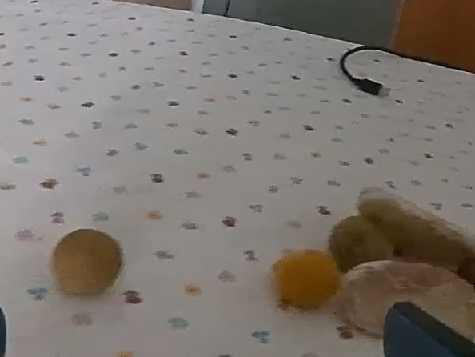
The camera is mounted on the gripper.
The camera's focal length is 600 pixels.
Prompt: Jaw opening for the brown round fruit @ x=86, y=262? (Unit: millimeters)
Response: Approximately 28 millimeters

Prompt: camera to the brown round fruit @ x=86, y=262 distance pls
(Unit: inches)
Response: Approximately 8.8 inches

